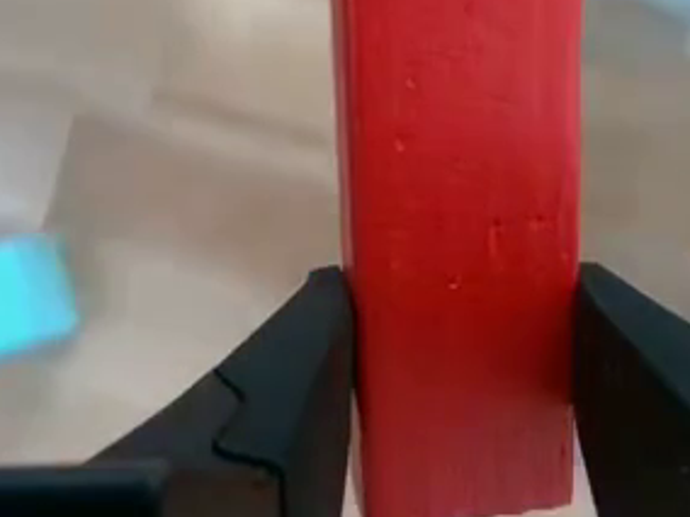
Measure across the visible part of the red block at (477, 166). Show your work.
Actual size ≈ 2.9 cm
Opposite edges: (341, 166), (577, 166)
Size in the image = 577 - 341 = 236 px
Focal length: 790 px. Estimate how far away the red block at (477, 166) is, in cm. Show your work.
Distance = focal length × actual size / size in the image = 790 × 2.9 / 236 = 9.7 cm
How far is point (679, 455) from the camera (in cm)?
6.6
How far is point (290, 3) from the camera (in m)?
0.247
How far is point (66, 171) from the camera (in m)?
0.245
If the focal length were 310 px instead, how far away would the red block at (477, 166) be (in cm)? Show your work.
Distance = focal length × actual size / size in the image = 310 × 2.9 / 236 = 3.8 cm
